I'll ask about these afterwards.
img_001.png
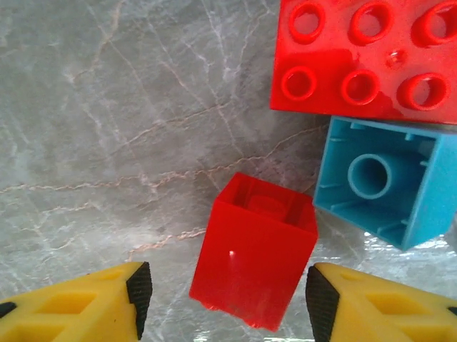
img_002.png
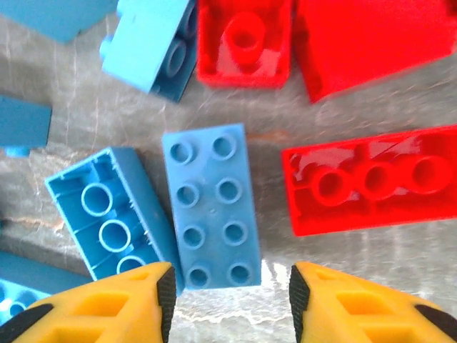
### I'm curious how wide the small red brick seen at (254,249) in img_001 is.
3.1 centimetres.

